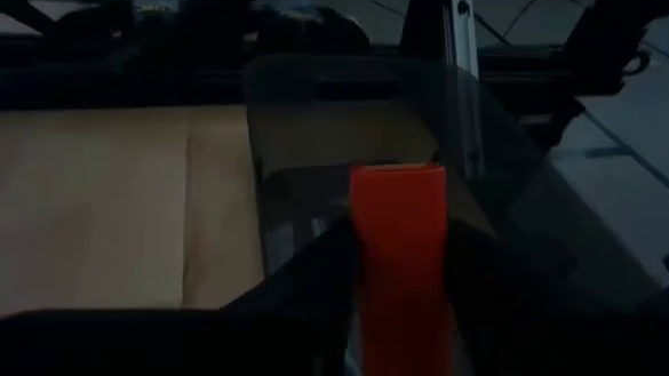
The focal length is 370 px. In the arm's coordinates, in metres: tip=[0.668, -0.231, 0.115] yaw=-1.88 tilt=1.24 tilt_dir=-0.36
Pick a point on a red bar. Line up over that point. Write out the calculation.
Red bar: pixel (398, 228)
Going straight down, the gripper lands at: (402, 238)
Offset right in the picture ≈ -0.005 m
Offset up in the picture ≈ -0.010 m (measured parallel to the ground, though from here the point appears above the landing spot)
Picture right, in the arm's axes = (cos(yaw), sin(yaw)) = (cos(-1.88), sin(-1.88)) = (-0.304, -0.953)
Picture up, in the arm's axes = (-sin(yaw), cos(yaw)) = (0.953, -0.304)
Move = offset right · picture right + offset up · picture up = -0.005 · (-0.304, -0.953) + (-0.010) · (0.953, -0.304) = (-0.008, 0.008) m
Goal = tip + move = (0.668, -0.231) + (-0.008, 0.008) = (0.660, -0.223) m
Distance to move = √((-0.008)² + 0.008²) = 0.011 m
Lined up before the move (within 0.02 m)? 0.011 < 0.02, so yes
